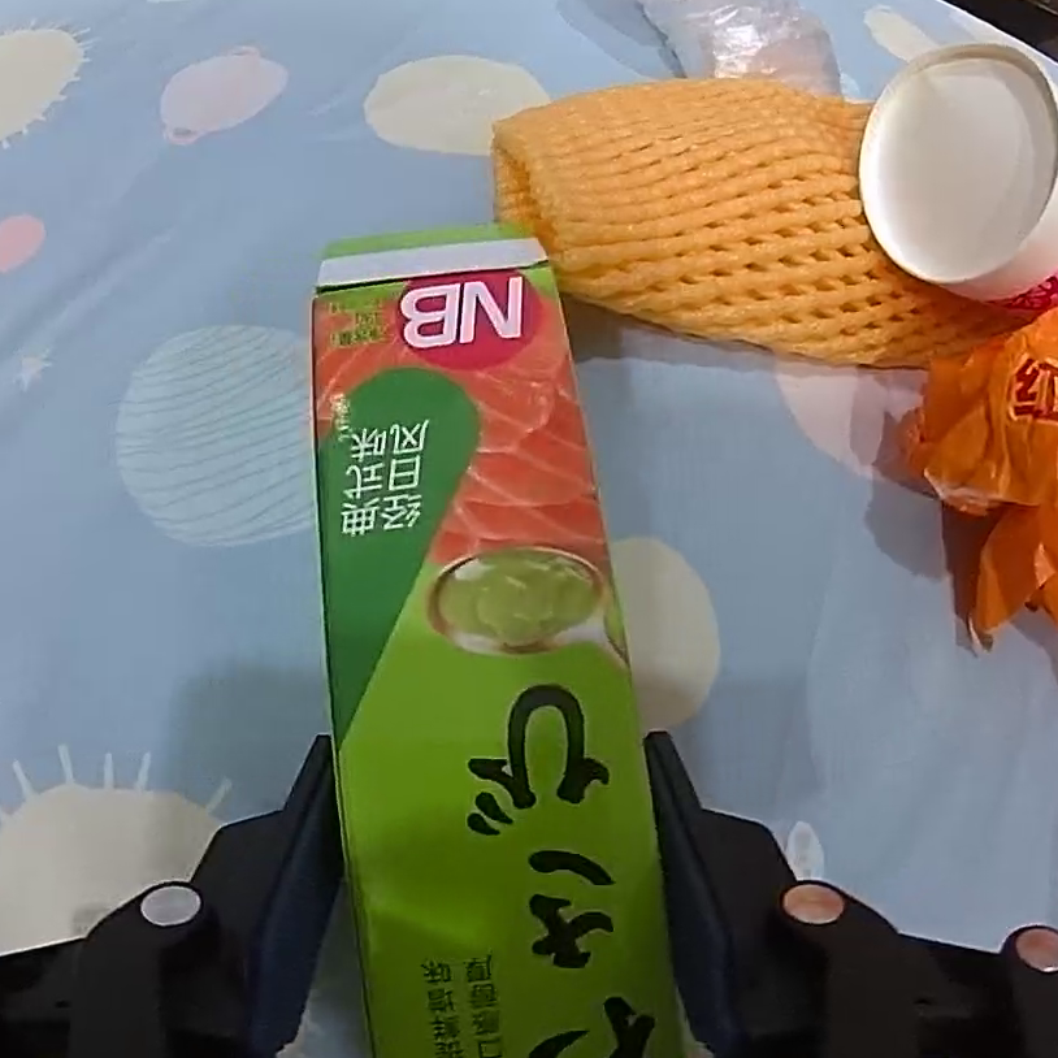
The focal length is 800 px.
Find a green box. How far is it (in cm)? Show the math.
Position in the image: (489, 758)
Opposite edges: (338, 768), (640, 729)
Span in pixels = √((640 - 338)² + (768 - 729)²) = 305 px
Actual span ≈ 3.8 cm
Distance from the camera = focal length × actual span / span in pixels = 800 × 3.8 / 305 = 10.0 cm
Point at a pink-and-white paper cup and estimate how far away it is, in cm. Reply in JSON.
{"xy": [994, 195], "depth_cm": 11.1}
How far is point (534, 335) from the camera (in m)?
0.118
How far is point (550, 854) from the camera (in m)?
0.092
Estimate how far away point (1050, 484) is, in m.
0.104
